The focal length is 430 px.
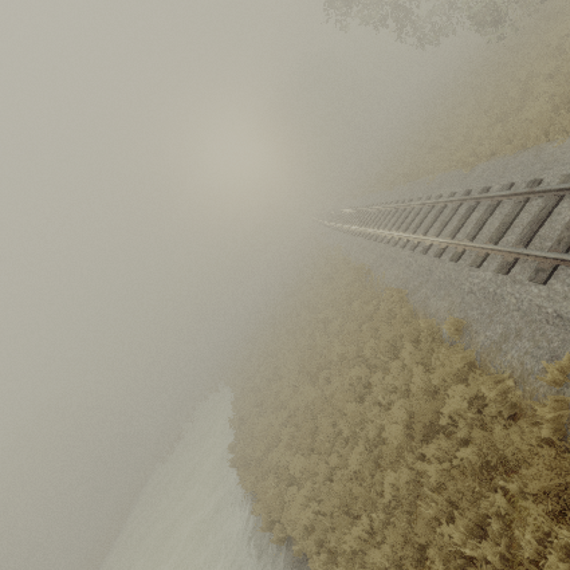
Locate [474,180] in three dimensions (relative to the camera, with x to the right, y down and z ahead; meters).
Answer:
(6.33, -3.51, 13.49)

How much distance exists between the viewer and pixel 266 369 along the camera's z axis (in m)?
25.7

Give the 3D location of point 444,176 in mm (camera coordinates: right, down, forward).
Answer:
(6710, -4569, 17008)

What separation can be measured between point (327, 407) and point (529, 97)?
12.8m

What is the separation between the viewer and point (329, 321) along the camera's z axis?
785 inches

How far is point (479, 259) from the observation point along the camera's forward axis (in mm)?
9435

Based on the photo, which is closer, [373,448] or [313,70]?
[373,448]

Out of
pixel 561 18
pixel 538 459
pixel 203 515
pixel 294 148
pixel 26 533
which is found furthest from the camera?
pixel 294 148

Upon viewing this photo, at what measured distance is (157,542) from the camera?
28097 millimetres

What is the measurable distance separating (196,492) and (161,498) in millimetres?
12541

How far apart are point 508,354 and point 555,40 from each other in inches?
587

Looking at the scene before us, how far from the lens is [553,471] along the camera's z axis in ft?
16.7

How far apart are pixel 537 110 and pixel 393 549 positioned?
1236 cm

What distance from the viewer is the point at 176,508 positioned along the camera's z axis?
2917 centimetres

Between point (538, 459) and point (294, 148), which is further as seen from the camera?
point (294, 148)

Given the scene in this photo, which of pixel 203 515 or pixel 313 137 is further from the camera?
pixel 313 137

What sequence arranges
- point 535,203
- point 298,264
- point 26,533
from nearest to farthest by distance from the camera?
point 535,203
point 298,264
point 26,533

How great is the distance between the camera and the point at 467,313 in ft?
29.5

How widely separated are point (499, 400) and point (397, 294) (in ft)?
21.0

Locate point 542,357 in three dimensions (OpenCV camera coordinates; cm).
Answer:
(389, 107, 629)
